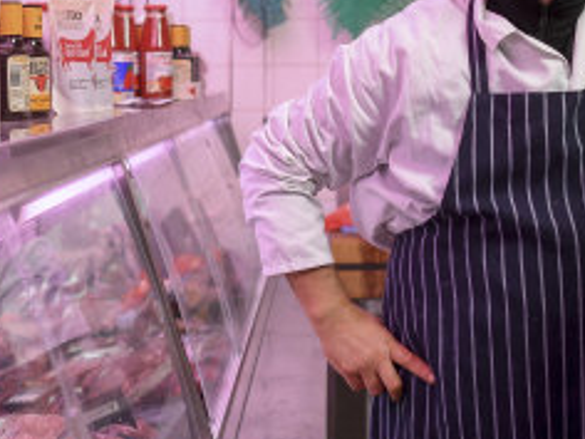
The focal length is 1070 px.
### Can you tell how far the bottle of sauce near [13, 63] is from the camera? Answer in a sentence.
The scene depth at the bottle of sauce near [13, 63] is 1.54 m.

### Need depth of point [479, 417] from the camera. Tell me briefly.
Point [479, 417] appears at a camera distance of 1.58 m.

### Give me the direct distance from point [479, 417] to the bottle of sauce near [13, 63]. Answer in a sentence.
In the real scene, point [479, 417] and the bottle of sauce near [13, 63] are separated by 0.86 m, point to point.

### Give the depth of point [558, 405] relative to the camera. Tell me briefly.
The image puts point [558, 405] at a depth of 1.57 m.

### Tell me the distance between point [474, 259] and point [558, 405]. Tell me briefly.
The distance separating point [474, 259] and point [558, 405] is roughly 0.24 m.

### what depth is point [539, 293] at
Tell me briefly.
Point [539, 293] lies at roughly 1.56 m from the camera.

